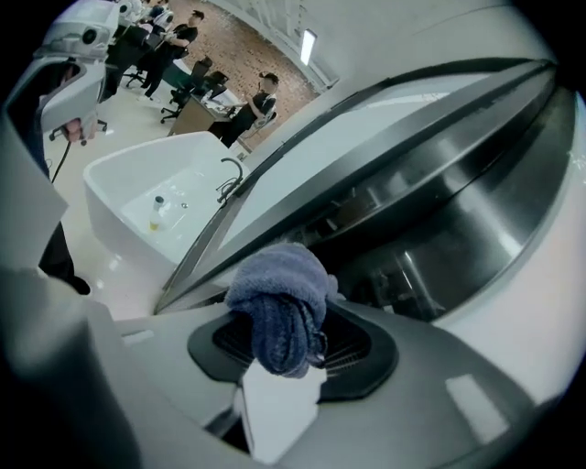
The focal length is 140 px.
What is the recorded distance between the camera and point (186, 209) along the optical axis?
43.20 inches

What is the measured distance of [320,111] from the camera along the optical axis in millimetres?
1880

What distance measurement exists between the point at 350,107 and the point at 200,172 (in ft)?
6.125

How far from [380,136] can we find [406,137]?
4.1 centimetres

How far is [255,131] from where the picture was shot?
1896 mm

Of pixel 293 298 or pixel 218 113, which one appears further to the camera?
pixel 218 113

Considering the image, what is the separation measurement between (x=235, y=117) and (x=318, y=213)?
232.9cm

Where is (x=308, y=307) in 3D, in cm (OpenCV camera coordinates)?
(0.9, 4.4, 7.3)

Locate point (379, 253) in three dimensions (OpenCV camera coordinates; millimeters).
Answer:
(74, 20, 106)

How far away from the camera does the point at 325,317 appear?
0.077 m

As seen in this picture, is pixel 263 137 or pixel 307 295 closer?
pixel 307 295

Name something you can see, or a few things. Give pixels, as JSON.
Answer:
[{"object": "cloth", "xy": [280, 311]}]

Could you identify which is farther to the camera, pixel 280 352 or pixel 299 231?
pixel 299 231

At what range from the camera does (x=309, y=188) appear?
16.6cm

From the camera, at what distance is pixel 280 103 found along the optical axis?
2.684 m

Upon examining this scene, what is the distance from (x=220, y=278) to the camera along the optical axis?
209 millimetres

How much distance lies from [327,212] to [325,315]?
0.306 feet

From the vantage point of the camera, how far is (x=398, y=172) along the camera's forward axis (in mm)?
102
